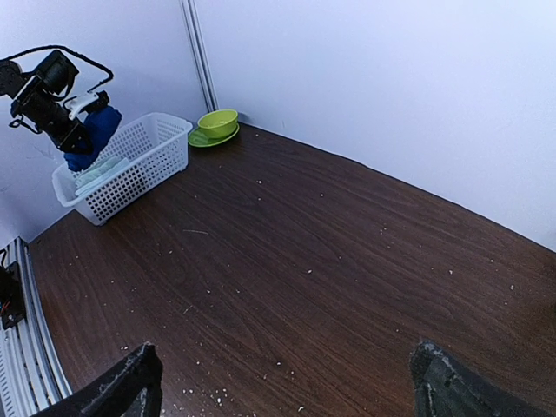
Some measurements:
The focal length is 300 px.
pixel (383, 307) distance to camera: 38.1 centimetres
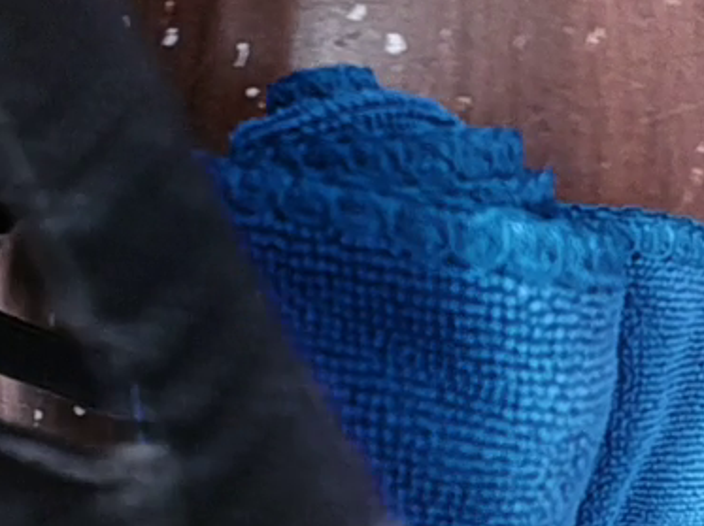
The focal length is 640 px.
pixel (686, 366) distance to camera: 8.6 centimetres
